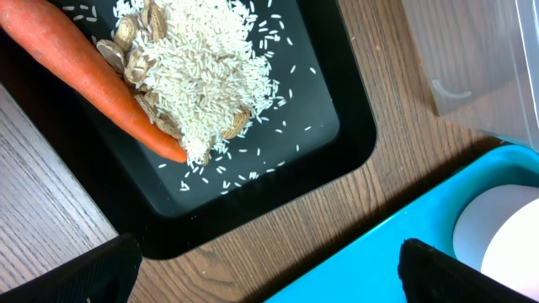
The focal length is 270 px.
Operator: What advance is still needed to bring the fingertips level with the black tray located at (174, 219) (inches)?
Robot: 4.1 inches
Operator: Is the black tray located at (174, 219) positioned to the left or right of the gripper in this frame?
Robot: Left
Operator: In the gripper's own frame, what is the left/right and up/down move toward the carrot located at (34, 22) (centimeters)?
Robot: 12.6 centimeters to the left; 7.1 centimeters up
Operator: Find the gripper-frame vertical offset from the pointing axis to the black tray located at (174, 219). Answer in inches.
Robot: 2.9 inches down
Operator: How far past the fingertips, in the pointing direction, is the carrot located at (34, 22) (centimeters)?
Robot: 9.0 centimeters
